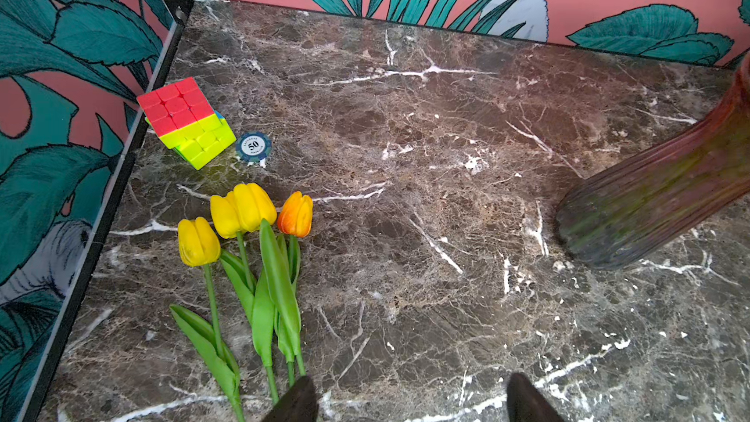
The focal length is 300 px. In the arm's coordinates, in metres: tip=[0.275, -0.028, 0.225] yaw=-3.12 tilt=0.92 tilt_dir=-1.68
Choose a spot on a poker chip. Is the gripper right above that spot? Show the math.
Poker chip: at (253, 145)
Going straight down, the gripper lands at: (374, 378)
Error right in the picture ~ -0.156 m
Error up in the picture ~ 0.236 m
Picture right, in the arm's axes = (cos(yaw), sin(yaw)) = (cos(-3.12), sin(-3.12)) = (-1.000, -0.022)
Picture up, in the arm's axes = (-sin(yaw), cos(yaw)) = (0.022, -1.000)
Move = error right * picture right + error up * picture up = -0.156 * (-1.000, -0.022) + 0.236 * (0.022, -1.000) = (0.161, -0.233) m
Goal = tip + move = (0.275, -0.028) + (0.161, -0.233) = (0.436, -0.261) m
Length of the move = sqrt(0.161**2 + (-0.233)**2) = 0.283 m
Lined up (within 0.02 m)? 0.283 >= 0.02, so no
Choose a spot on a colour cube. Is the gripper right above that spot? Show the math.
Colour cube: at (187, 121)
Going straight down, the gripper lands at: (374, 378)
Error right in the picture ~ -0.198 m
Error up in the picture ~ 0.218 m
Picture right, in the arm's axes = (cos(yaw), sin(yaw)) = (cos(-3.12), sin(-3.12)) = (-1.000, -0.022)
Picture up, in the arm's axes = (-sin(yaw), cos(yaw)) = (0.022, -1.000)
Move = error right * picture right + error up * picture up = -0.198 * (-1.000, -0.022) + 0.218 * (0.022, -1.000) = (0.203, -0.214) m
Goal = tip + move = (0.275, -0.028) + (0.203, -0.214) = (0.478, -0.242) m
Length of the move = sqrt(0.203**2 + (-0.214)**2) = 0.295 m
Lined up (within 0.02 m)? 0.295 >= 0.02, so no
